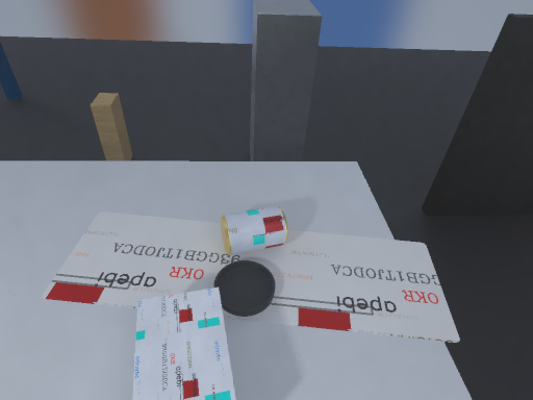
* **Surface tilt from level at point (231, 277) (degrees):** 1
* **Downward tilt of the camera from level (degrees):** 40
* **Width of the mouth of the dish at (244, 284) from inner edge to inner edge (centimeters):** 9.4
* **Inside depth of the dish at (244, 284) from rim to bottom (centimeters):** 1.2
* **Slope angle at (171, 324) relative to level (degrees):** 0
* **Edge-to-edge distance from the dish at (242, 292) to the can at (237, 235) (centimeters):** 1.4
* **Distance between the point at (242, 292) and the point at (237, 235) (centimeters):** 9.3
